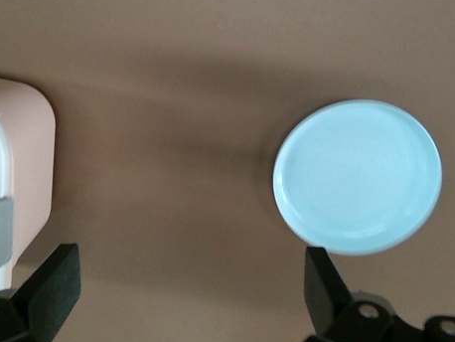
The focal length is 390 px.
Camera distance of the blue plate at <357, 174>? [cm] About 45 cm.
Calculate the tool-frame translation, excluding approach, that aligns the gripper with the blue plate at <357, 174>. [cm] Right 17 cm, down 4 cm.
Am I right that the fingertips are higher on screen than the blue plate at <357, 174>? No.
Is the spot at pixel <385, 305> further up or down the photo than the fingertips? Down.
